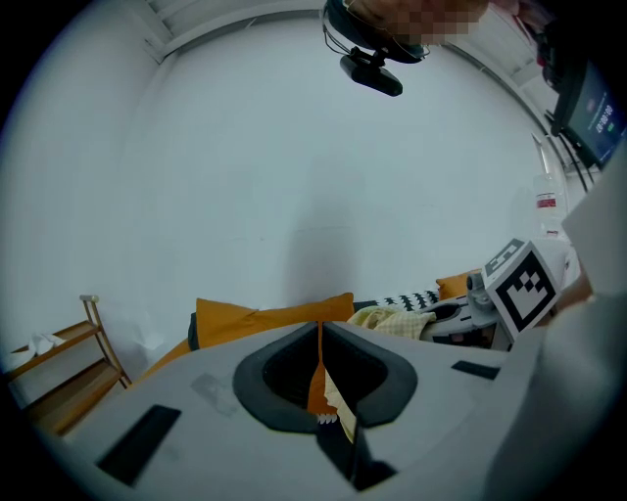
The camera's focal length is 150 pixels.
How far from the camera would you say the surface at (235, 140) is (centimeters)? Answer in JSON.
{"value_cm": 46.1}
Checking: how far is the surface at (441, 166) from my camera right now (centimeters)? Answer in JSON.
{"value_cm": 48.4}
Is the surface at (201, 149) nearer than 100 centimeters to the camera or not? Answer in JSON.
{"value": true}
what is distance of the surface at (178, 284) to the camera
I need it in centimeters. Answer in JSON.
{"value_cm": 50.6}
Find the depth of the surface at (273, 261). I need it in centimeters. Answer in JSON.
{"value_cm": 51.2}
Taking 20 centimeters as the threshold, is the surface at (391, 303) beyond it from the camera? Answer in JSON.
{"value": true}
